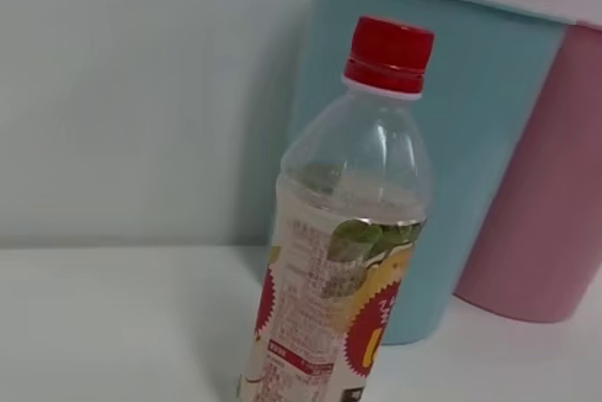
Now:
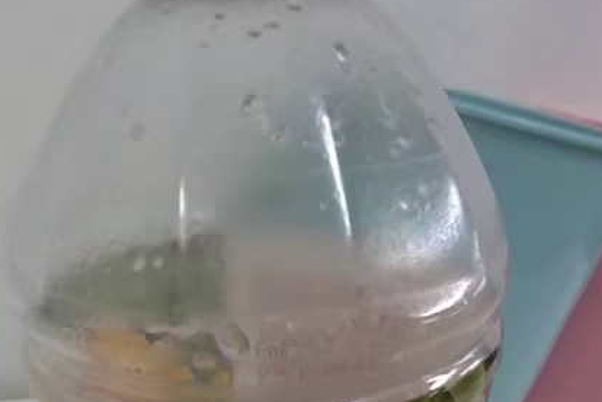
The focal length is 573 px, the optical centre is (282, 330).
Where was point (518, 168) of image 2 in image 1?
[456, 34]
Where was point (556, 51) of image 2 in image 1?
out of view
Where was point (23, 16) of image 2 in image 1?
out of view
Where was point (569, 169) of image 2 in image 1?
[492, 34]
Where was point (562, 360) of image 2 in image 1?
[517, 211]
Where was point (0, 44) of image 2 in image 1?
out of view
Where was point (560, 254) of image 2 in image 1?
[492, 101]
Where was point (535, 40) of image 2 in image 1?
out of view
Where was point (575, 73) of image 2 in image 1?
out of view
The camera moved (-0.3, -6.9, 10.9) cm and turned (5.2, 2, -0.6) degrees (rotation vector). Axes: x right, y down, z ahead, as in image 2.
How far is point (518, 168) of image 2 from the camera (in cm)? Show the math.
In image 1: (456, 34)
Lens distortion: small
Without the rotation = (456, 34) rotated by (-5.2, -2, 0.6) degrees = (430, 101)
Disparity in x = 430 - 518 = -88 px
Pixels from centre = 430 - 282 = 148 px
Depth = (focal length * move right - pixels from centre * move ahead) / disparity = (573 * (-0.3) - 148 * 10.9) / (-88) = (-171.9 - 1613.2) / (-88) = -1785.1 / (-88) = 20.3 cm
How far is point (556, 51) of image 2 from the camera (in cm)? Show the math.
In image 1: out of view, so can't triangulate
Depth by eye ≈ 37.9 cm
